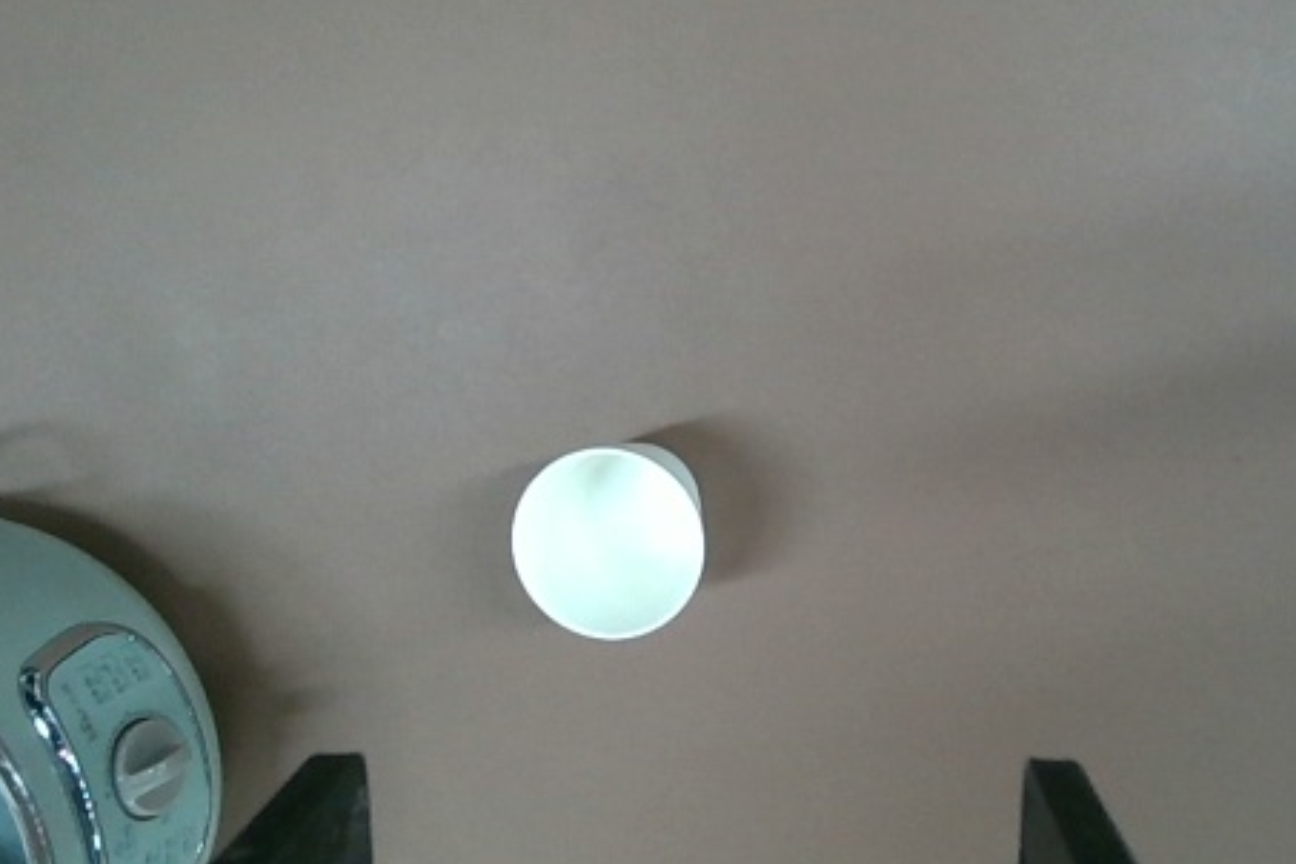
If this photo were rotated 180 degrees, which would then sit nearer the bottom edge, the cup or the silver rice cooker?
the cup
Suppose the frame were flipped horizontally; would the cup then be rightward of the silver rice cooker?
no
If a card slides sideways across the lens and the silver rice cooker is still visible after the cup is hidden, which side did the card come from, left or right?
right
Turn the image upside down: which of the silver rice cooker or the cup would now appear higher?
the silver rice cooker
